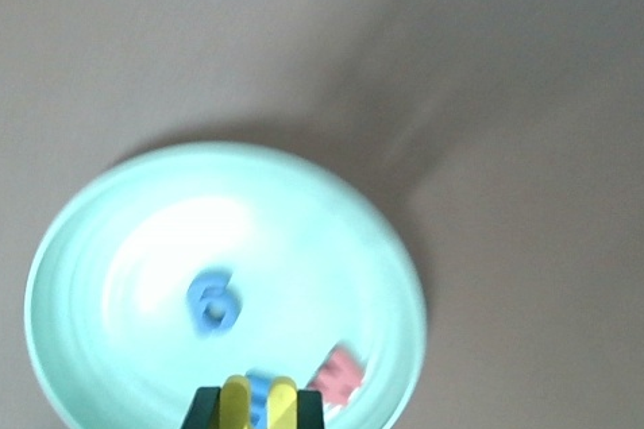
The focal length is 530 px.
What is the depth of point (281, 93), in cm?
24.3
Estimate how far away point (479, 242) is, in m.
0.266
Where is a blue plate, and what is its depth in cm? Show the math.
Position in the image: (207, 263)
Edge pixels: (24, 311), (420, 286)
Span in pixels = √((420 − 24)² + (311 − 286)²) = 397 px
Actual span ≈ 19.3 cm
Distance = focal length × actual span ÷ span in pixels = 530 × 19.3 ÷ 397 = 25.8 cm
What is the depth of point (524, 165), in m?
0.252
